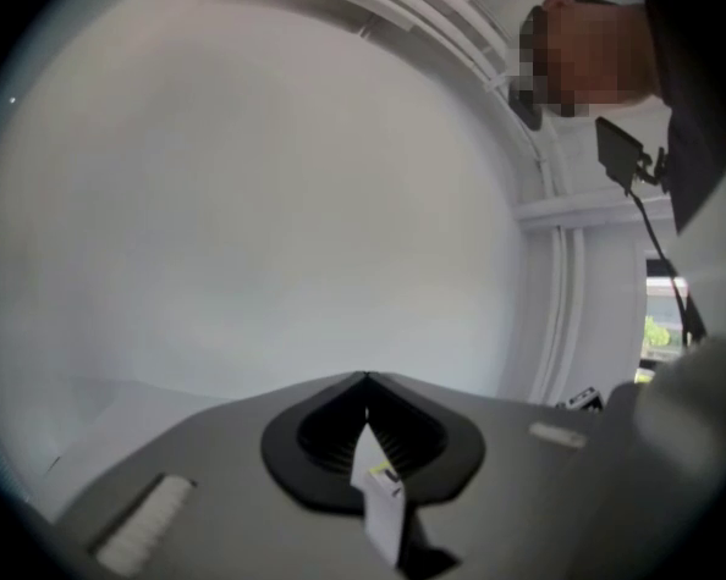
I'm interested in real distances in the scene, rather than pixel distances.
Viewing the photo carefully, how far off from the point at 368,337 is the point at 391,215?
431 mm

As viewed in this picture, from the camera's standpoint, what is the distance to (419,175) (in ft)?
2.10

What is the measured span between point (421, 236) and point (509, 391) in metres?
1.51

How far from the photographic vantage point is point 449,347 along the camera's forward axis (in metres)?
0.80

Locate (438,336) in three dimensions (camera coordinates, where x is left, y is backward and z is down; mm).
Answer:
(-327, -759, 203)

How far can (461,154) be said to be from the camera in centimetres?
73.1

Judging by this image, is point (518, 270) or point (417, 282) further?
point (518, 270)

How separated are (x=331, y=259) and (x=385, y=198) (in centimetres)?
28.6

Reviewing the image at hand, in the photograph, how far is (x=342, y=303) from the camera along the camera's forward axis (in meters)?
0.57

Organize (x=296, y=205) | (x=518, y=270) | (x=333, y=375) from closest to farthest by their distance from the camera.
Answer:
(x=296, y=205) → (x=333, y=375) → (x=518, y=270)

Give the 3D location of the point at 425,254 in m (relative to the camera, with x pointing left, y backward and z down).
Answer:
(-0.244, -0.687, -0.137)

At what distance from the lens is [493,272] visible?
0.90m

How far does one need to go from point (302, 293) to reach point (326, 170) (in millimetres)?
384

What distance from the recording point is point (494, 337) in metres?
0.97

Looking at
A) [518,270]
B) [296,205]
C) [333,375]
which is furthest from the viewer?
[518,270]

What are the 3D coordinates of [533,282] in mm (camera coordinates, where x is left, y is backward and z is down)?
(-1338, -1150, -53)

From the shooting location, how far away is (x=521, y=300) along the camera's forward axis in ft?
3.62

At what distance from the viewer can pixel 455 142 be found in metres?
0.71

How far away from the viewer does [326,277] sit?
54.3 centimetres

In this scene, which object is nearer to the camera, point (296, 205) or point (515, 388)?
point (296, 205)

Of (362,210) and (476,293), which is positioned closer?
(362,210)

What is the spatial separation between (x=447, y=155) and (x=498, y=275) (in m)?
0.70

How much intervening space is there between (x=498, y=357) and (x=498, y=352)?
42 millimetres
